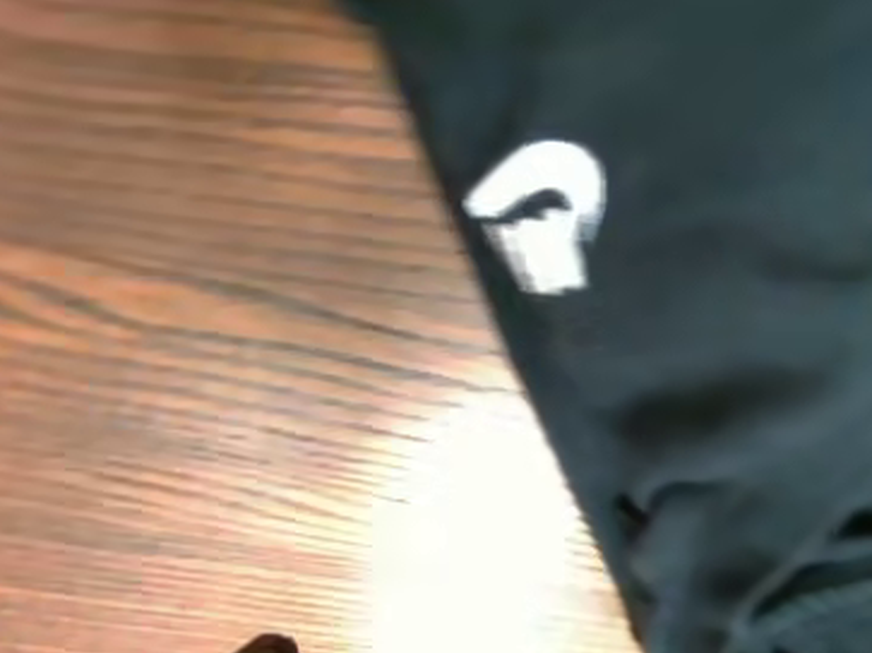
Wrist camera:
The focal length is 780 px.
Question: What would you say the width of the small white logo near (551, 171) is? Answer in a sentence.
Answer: The breadth of the small white logo near (551, 171) is about 0.026 m.

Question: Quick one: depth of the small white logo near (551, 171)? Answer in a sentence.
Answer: The range from the camera to the small white logo near (551, 171) is 0.157 m.

